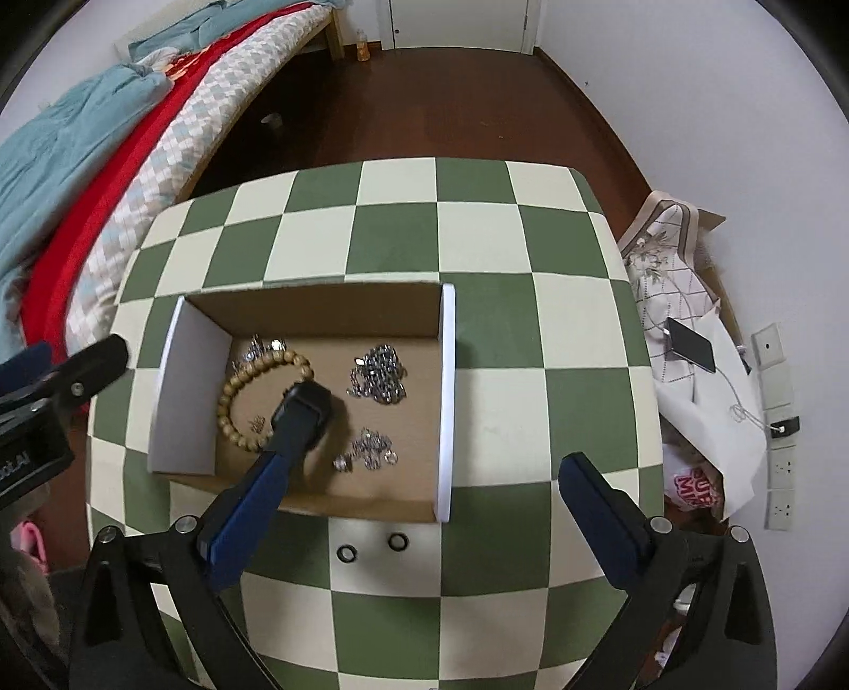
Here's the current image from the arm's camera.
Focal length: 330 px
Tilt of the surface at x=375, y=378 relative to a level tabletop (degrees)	11°
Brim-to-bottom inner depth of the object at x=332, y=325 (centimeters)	7.1 centimetres
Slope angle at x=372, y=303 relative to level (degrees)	87°
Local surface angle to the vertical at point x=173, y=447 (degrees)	0°
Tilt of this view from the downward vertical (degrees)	21°
